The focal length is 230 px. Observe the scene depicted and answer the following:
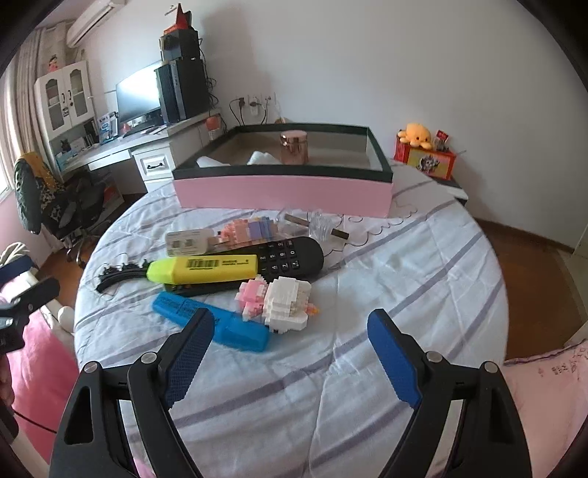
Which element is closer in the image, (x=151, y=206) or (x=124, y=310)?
(x=124, y=310)

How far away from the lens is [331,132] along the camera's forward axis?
1.289ft

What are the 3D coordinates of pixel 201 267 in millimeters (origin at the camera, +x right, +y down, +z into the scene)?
(-71, 13, 174)

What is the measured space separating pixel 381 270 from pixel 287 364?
11.4 centimetres

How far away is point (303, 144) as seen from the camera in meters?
0.336

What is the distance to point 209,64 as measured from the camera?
0.974 meters

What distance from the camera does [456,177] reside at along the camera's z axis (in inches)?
44.55

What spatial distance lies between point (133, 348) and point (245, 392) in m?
0.102

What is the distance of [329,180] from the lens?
232 millimetres

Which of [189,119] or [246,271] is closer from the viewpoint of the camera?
[246,271]

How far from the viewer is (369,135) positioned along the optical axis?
35.2cm

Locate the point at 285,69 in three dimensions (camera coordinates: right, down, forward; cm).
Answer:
(-2.1, -101.8, 96.4)

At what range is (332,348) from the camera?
0.142m

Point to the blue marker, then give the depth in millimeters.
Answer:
[235,329], 144 millimeters

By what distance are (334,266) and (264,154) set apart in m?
0.173

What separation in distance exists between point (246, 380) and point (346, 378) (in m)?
0.064

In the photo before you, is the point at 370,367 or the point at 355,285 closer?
the point at 370,367

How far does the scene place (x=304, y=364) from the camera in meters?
0.135
